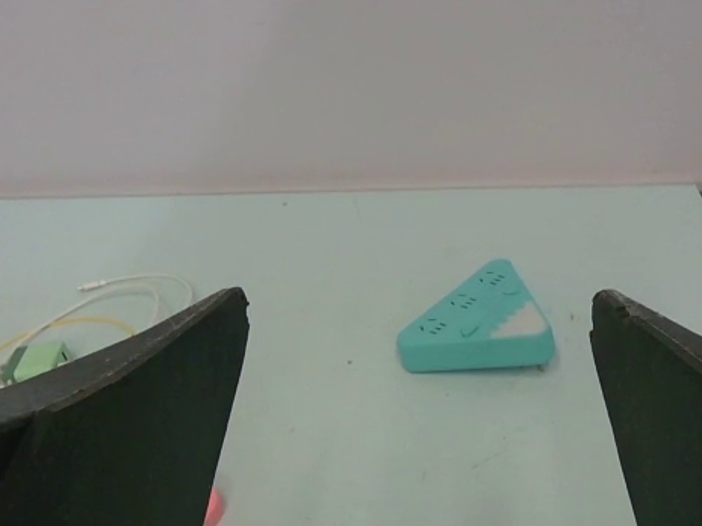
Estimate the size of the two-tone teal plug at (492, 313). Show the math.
Actual size ~ 11.1 cm
Edge pixels: (416, 318), (541, 311)
Size in pixels = sqrt((541 - 416)**2 + (318 - 311)**2) = 125 px
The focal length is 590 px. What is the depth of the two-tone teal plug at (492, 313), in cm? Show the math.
Depth = focal length * actual size / size in pixels = 590 * 11.1 / 125 = 52.4 cm
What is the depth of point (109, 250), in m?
0.726
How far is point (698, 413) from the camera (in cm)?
9.1
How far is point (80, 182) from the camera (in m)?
0.849
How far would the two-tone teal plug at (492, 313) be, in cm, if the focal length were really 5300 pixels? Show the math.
Depth = focal length * actual size / size in pixels = 5300 * 11.1 / 125 = 470.6 cm
